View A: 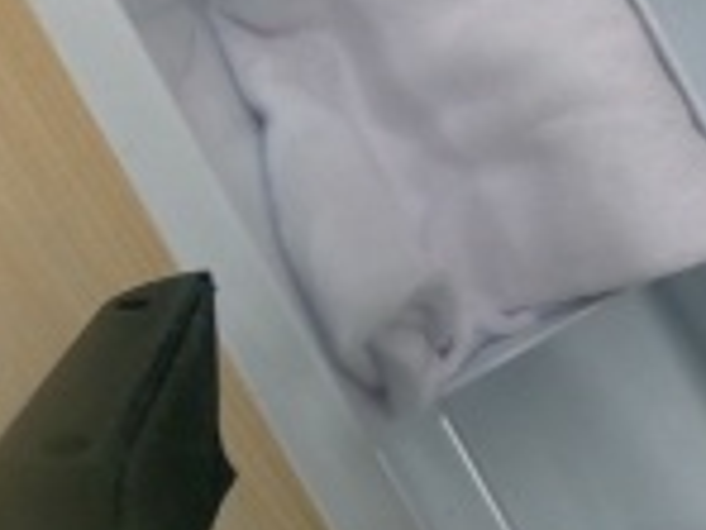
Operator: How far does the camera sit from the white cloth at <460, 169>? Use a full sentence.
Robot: The camera sees the white cloth at <460, 169> at a depth of 15.1 centimetres.
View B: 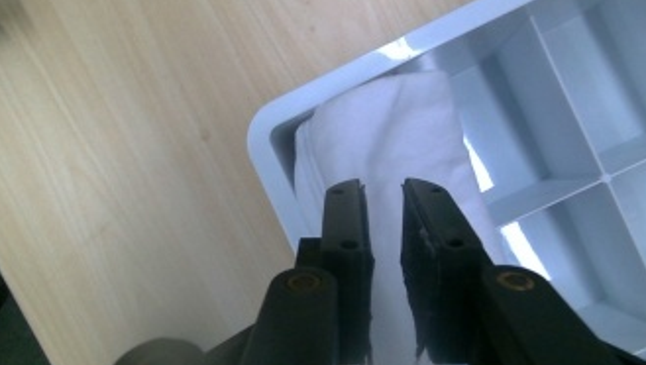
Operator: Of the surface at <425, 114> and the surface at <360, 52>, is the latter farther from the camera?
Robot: yep
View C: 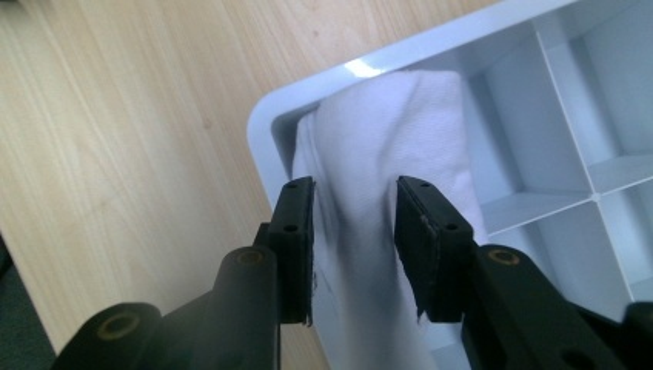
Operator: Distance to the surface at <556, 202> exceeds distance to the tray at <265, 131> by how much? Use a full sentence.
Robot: Along the optical axis, the surface at <556, 202> is offset behind the tray at <265, 131> by 3.1 centimetres.
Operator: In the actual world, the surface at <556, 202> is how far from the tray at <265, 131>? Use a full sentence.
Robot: Measured point to point, the surface at <556, 202> and the tray at <265, 131> are 13.3 centimetres apart.
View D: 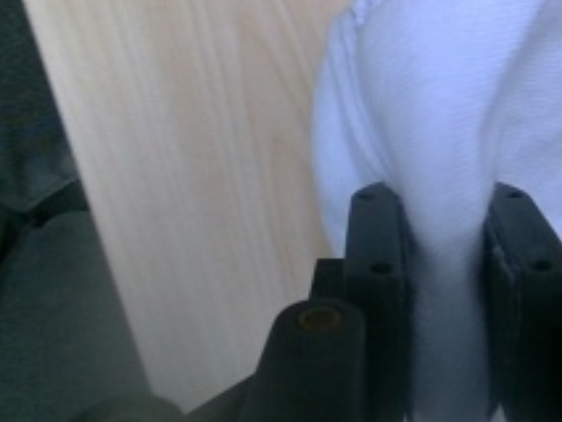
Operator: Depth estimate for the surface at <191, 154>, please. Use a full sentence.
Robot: The camera is separated from the surface at <191, 154> by 20.5 centimetres.
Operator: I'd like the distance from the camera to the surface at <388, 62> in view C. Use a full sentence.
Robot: The estimated depth of the surface at <388, 62> in view C from the camera is 11.9 centimetres.
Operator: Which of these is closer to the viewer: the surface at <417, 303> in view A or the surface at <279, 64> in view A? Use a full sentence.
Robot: Of the surface at <279, 64> in view A and the surface at <417, 303> in view A, the one nearer the lens is the surface at <417, 303> in view A.
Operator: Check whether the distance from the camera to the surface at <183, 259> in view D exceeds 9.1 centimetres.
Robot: yep
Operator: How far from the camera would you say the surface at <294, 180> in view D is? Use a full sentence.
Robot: Along the camera's viewing axis, the surface at <294, 180> in view D is 19.7 centimetres out.
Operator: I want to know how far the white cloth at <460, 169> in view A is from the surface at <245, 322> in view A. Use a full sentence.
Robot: As the crow flies, the white cloth at <460, 169> in view A to the surface at <245, 322> in view A is 4.5 centimetres.
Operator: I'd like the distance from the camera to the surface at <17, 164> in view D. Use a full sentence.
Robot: The distance from the camera to the surface at <17, 164> in view D is 33.8 centimetres.
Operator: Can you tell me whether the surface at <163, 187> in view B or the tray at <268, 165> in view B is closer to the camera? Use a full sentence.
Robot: Between the surface at <163, 187> in view B and the tray at <268, 165> in view B, the one that comes first in depth is the tray at <268, 165> in view B.
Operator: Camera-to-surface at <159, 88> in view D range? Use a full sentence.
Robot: The camera is separated from the surface at <159, 88> in view D by 20.6 centimetres.
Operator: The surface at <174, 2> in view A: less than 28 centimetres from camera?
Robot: yep
